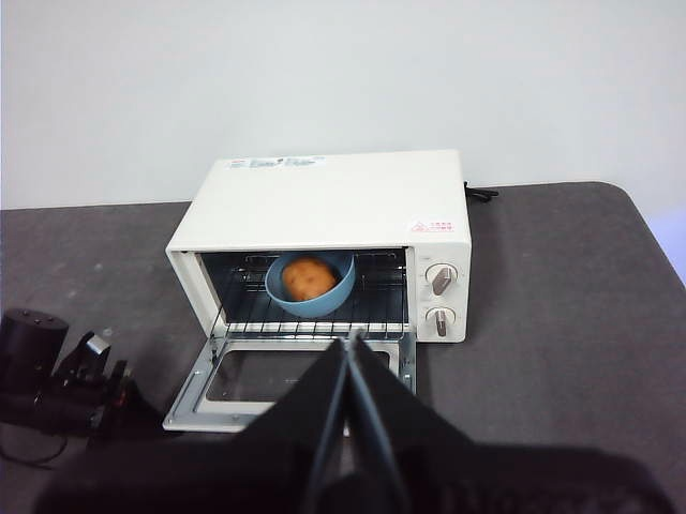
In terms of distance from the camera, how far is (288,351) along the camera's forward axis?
27.18 inches

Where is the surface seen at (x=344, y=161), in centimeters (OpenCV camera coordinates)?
(-1.0, -13.3, 67.9)

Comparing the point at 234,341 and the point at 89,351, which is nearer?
the point at 89,351

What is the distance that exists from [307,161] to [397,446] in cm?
63.8

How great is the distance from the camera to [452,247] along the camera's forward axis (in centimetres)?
53.1

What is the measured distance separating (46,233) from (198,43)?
1.617ft

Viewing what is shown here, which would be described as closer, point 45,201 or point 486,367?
point 486,367

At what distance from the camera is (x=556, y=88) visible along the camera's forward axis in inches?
32.13

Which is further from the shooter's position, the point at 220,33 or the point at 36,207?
the point at 36,207

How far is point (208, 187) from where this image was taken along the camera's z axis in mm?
661

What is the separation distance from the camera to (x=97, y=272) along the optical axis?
85.8cm

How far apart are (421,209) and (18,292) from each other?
716 mm

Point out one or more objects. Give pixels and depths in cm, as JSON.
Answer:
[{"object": "oven", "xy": [331, 193], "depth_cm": 62.2}, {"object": "bowl", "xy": [312, 312], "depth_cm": 62.4}, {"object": "orange-brown potato", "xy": [310, 276], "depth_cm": 60.2}]

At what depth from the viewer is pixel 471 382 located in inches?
24.66

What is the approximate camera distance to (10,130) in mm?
924

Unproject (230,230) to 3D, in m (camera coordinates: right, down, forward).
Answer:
(-0.145, -0.030, 0.582)

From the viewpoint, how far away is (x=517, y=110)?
84.7 centimetres

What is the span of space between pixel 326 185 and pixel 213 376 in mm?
306
